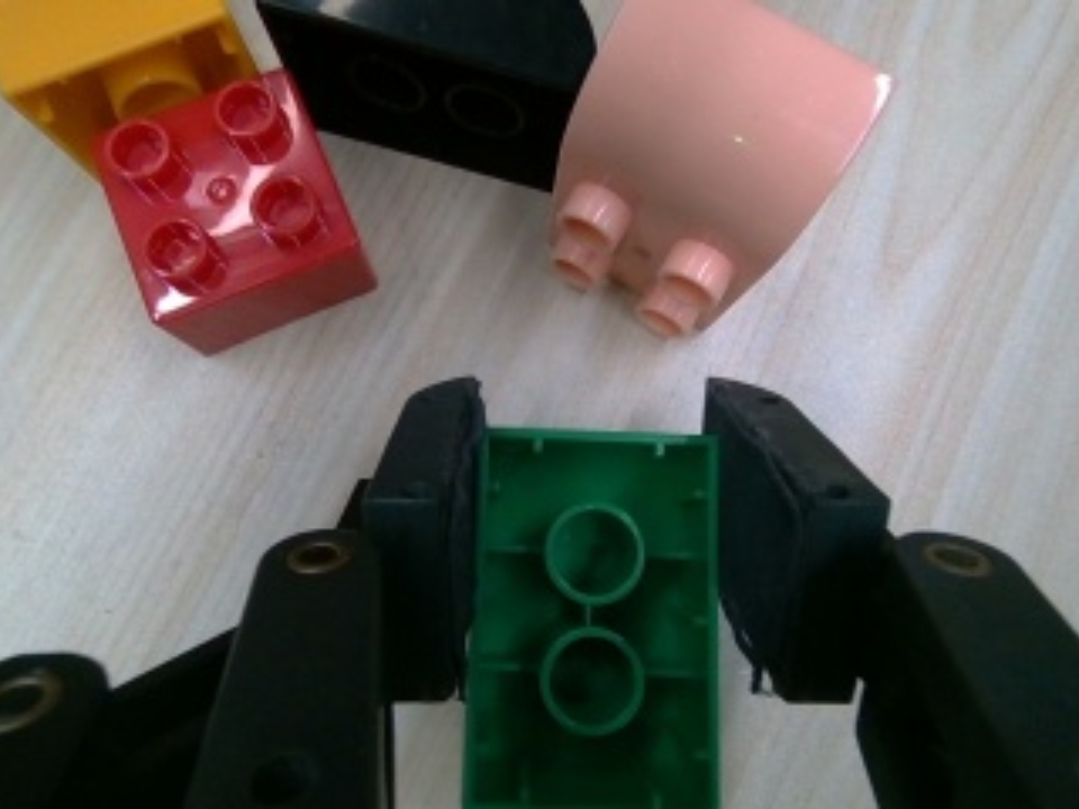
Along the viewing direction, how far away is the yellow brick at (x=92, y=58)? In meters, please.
roughly 0.098 meters
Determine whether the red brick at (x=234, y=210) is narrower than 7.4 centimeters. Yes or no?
yes
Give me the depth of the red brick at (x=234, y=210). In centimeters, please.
roughly 10.7 centimeters
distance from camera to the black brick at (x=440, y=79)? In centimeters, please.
roughly 10.7 centimeters
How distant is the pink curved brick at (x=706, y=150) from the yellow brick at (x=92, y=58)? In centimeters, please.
roughly 8.2 centimeters
